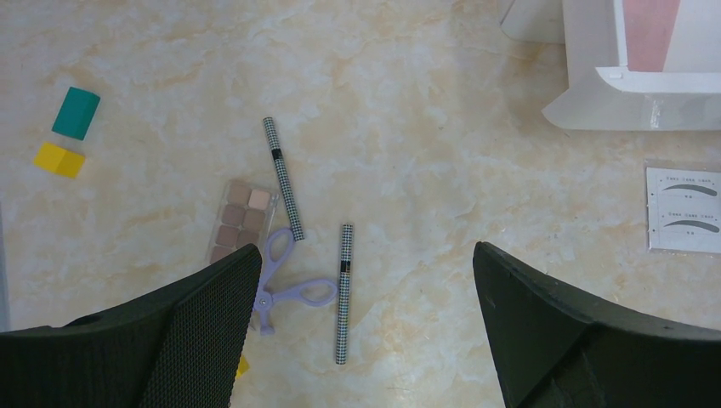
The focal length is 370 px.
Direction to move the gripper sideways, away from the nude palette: right.
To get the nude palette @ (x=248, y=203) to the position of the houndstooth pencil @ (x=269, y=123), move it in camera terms 17 millimeters to the right, 81 millimeters up and 11 millimeters forward.
